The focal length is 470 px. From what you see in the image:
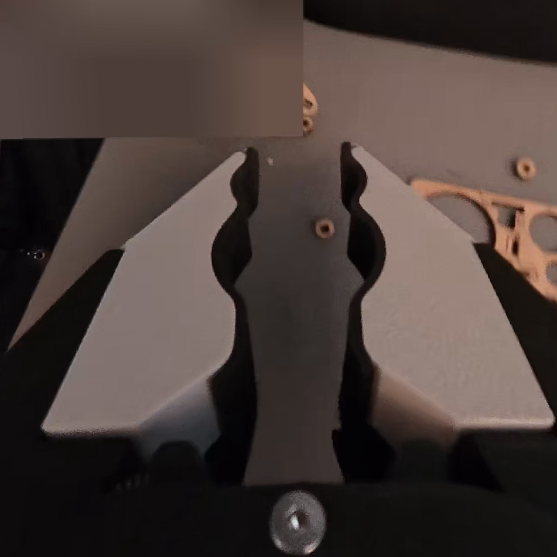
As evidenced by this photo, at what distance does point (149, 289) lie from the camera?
0.289ft

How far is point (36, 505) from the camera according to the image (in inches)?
2.48

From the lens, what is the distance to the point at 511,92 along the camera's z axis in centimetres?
18.1

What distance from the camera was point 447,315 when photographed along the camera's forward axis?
80mm

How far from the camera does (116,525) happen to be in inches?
2.24

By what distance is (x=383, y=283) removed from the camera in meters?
0.086

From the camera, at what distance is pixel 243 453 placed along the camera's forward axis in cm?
16.4

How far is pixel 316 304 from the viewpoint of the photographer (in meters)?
0.172
